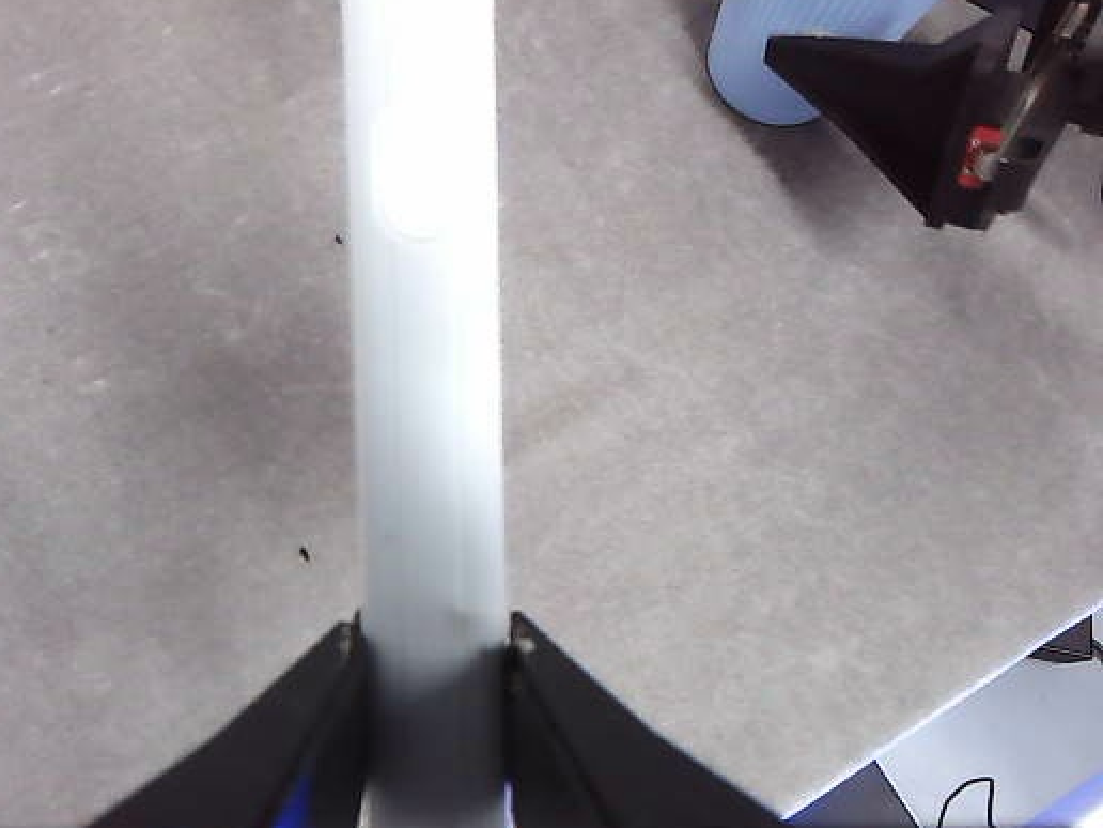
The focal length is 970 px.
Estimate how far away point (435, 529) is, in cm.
11.4
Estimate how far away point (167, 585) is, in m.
0.330
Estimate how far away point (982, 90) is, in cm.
29.8
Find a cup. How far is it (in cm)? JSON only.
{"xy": [804, 22], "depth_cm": 34.3}
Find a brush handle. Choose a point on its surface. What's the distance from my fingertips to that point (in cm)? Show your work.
Where the fingertips would meet: at (434, 647), depth ≈ 13.3 cm
Brush handle: at (424, 362), depth ≈ 11.4 cm
Forward = object depth - fingertip depth = 11.4 - 13.3 = -1.9 cm
Right of the fingertips ≈ -0.1 cm
Down from the fingertips ≈ -3.7 cm
Straight-line distance = sqrt(forward^2 + right^2 + down^2) = sqrt((-1.9)^2 + (-0.1)^2 + (-3.7)^2) = 4.2 cm
